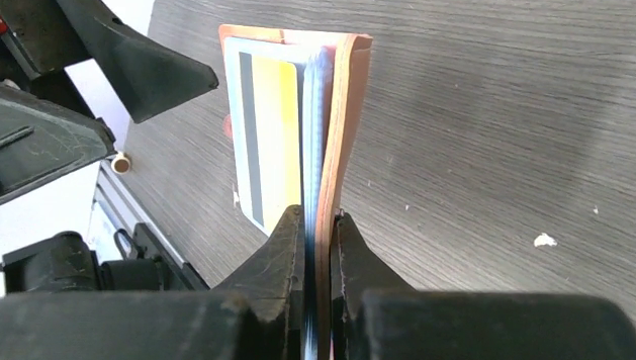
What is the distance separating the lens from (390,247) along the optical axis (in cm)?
27.8

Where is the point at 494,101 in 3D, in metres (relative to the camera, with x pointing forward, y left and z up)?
(0.230, -0.095, 0.042)

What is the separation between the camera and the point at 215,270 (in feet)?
1.441

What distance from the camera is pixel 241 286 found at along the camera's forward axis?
0.082 meters

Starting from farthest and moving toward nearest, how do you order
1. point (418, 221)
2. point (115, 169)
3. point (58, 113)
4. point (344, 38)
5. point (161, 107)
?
point (115, 169) → point (161, 107) → point (418, 221) → point (58, 113) → point (344, 38)

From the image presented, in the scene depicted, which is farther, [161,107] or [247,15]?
[247,15]

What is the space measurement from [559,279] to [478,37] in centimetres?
13.4

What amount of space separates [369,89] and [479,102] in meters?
0.084

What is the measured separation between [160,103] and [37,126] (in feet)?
0.323

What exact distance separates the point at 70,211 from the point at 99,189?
60mm

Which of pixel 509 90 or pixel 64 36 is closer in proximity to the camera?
pixel 509 90

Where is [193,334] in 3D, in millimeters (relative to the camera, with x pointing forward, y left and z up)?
(37, 10, -13)

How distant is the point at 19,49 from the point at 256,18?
20.9cm

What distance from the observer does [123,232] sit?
573mm

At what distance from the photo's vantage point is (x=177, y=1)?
0.541 meters

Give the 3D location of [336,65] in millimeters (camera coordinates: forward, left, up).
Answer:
(96, -4, 26)

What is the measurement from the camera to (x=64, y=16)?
269 mm

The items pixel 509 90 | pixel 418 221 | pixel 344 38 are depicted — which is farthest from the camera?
pixel 418 221

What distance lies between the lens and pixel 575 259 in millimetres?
198

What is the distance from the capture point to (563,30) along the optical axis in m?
0.206

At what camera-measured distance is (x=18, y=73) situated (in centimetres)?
25.3

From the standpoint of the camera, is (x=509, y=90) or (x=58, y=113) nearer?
(x=58, y=113)

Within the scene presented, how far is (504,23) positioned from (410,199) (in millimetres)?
112
